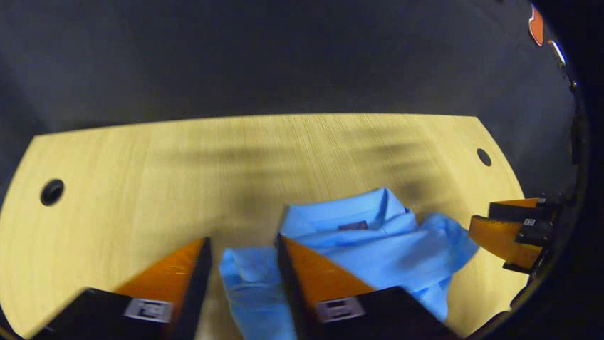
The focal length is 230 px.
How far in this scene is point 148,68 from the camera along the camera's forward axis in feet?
0.623

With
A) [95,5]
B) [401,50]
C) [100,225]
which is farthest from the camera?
[401,50]

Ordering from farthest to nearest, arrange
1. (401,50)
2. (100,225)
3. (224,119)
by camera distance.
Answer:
(224,119), (401,50), (100,225)

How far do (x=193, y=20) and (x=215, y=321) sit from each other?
0.343 metres

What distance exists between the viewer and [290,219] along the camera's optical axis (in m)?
0.249

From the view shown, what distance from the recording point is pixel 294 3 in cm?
16.2

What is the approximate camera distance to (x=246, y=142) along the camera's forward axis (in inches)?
12.26

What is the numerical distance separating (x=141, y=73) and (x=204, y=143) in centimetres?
14.3

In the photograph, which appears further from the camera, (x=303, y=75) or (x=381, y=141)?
(x=381, y=141)

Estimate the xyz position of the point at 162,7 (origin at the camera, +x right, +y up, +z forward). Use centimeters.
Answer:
(-11.5, 17.1, 12.8)

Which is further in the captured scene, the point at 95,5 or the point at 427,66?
the point at 427,66

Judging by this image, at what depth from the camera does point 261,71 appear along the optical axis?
0.241 m

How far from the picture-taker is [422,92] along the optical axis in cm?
32.6

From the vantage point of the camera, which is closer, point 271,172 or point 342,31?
point 342,31

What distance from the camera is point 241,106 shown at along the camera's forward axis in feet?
0.975

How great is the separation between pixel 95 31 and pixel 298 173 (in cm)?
31.3

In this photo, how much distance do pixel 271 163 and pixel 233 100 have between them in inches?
4.30

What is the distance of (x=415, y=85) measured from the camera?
12.12 inches

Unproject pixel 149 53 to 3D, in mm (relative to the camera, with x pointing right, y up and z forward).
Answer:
(-155, 142, 173)

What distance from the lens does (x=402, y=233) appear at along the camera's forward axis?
0.251 metres

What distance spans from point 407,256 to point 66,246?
16.38 inches

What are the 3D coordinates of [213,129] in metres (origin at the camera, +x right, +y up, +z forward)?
(-0.130, 0.069, 0.314)

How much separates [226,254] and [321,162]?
17.7 centimetres
